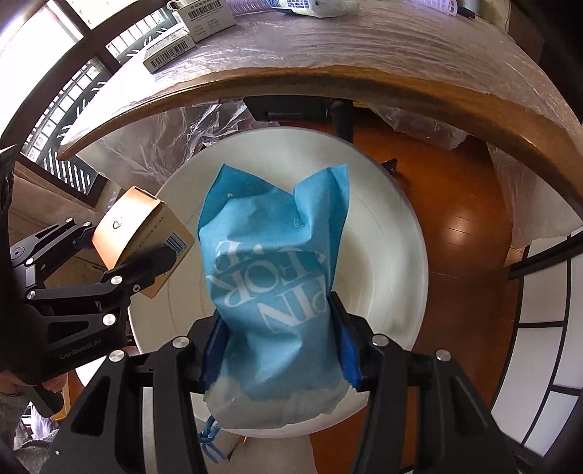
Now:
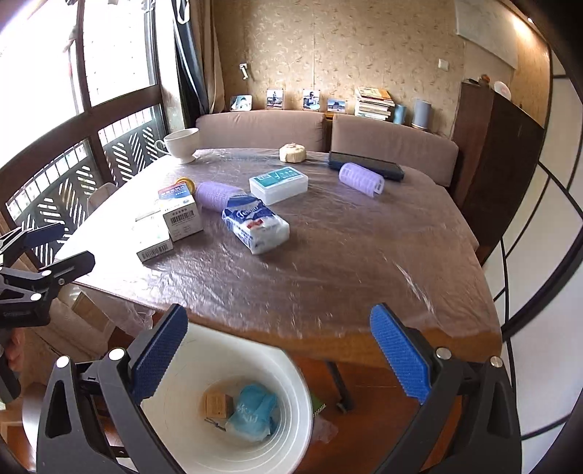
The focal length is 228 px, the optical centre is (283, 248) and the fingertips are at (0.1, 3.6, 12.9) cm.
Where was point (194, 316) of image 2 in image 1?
[224, 73]
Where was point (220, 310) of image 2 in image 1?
[269, 57]
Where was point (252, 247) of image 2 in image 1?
[312, 6]
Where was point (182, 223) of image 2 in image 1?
[205, 16]
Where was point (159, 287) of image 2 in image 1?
[171, 76]
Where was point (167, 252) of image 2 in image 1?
[186, 51]
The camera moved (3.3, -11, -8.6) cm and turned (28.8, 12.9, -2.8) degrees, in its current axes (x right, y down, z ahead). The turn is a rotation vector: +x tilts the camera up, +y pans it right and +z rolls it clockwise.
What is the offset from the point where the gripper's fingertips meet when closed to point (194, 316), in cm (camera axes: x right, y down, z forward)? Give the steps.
Match in image 1: (224, 73)
Lens distortion: too large to triangulate
Depth: about 20.9 cm
Right of the camera: about -8.8 cm
Down from the camera: about 6.8 cm
From the fingertips = (right, down, depth) - fingertips = (-8.8, 6.8, 20.9) - (0.1, 3.6, 12.9) = (-8.9, 3.2, 8.0) cm
Between the fingers? no
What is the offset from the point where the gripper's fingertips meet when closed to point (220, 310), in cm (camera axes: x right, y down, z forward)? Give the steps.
Match in image 1: (269, 57)
Lens distortion: too large to triangulate
Depth: about 21.4 cm
Right of the camera: about -6.2 cm
Down from the camera: about 6.1 cm
From the fingertips = (right, down, depth) - fingertips = (-6.2, 6.1, 21.4) - (0.1, 3.6, 12.9) = (-6.3, 2.5, 8.5) cm
Between the fingers? no
